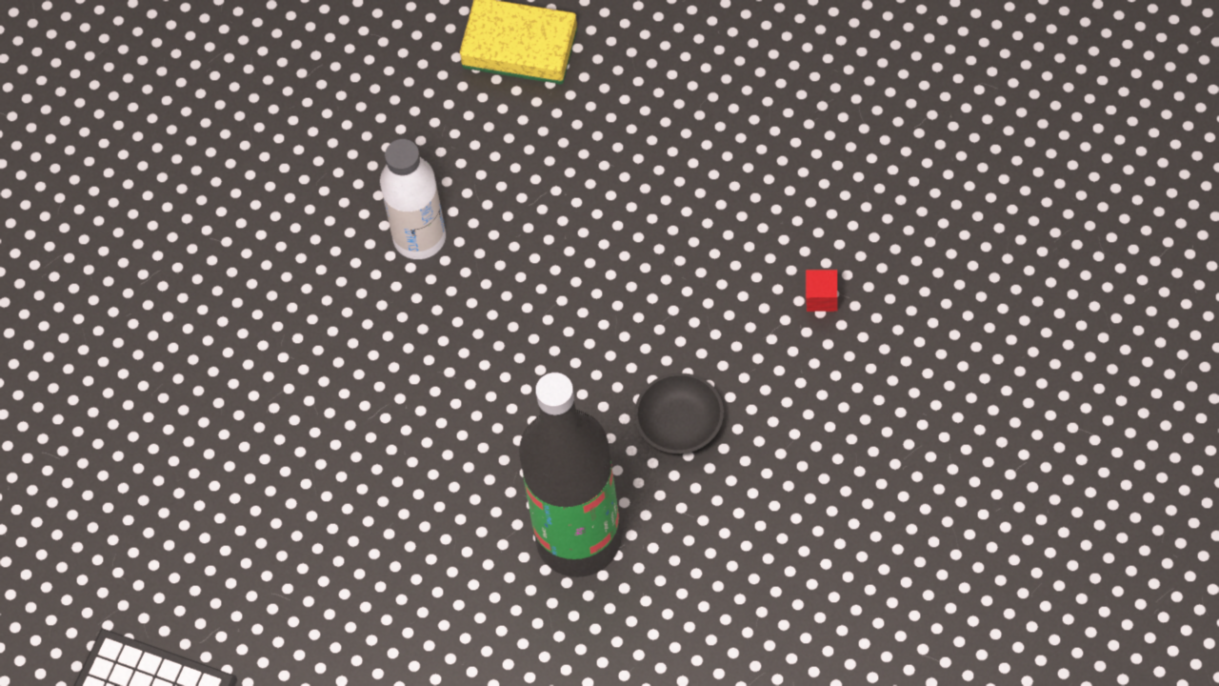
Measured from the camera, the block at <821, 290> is 3.70 meters away.
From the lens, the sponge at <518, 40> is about 3.83 meters away.
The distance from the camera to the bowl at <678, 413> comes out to 3.68 meters.
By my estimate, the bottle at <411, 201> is 3.67 meters from the camera.
